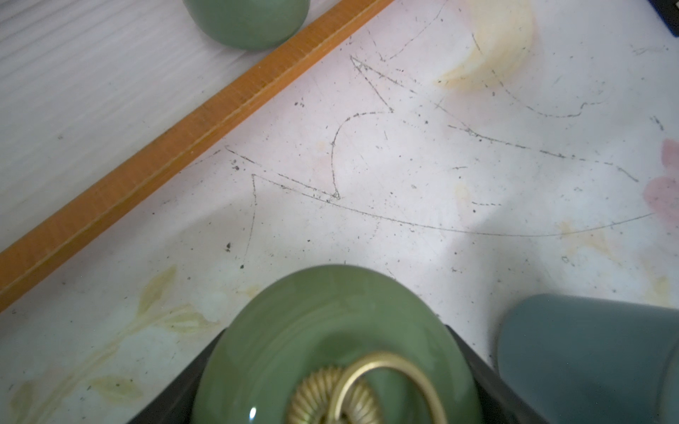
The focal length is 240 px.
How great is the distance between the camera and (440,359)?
0.066 meters

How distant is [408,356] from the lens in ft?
0.209

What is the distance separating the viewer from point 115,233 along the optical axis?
0.448 ft

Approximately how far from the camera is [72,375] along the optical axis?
0.122 meters

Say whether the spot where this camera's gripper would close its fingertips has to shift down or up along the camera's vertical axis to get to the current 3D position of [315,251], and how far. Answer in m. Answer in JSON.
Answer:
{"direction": "up", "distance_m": 0.024}

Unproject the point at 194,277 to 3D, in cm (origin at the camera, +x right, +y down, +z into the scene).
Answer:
(-8.1, 3.8, 13.7)

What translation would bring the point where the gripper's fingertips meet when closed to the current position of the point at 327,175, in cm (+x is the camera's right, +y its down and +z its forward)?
(-0.5, -7.0, 6.1)

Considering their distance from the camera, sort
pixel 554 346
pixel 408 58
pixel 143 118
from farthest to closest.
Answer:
1. pixel 408 58
2. pixel 143 118
3. pixel 554 346

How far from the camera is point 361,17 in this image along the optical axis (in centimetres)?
15.5

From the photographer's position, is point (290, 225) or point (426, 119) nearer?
point (290, 225)

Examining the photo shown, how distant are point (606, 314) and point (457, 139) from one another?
117 millimetres

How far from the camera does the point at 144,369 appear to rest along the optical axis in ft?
0.413

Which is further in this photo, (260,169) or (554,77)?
(554,77)

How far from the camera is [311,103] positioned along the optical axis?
0.165 metres

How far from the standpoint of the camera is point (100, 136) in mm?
141

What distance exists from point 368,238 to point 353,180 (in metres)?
0.037

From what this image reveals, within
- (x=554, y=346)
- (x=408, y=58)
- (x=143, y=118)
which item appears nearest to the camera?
(x=554, y=346)

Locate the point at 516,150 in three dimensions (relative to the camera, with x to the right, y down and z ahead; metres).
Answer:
(0.133, -0.038, 0.175)

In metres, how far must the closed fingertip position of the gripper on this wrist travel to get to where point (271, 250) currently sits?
0.067

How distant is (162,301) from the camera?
0.133 m

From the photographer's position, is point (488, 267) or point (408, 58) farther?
point (408, 58)

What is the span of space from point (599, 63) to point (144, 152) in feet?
1.120

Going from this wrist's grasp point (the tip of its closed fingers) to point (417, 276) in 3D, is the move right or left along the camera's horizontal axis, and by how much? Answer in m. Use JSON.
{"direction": "right", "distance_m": 0.052}

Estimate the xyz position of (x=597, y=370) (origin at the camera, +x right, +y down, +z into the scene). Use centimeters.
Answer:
(10.6, 6.2, 9.6)

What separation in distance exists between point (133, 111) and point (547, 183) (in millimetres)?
281

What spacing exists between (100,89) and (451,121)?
0.758 feet

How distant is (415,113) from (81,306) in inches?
9.04
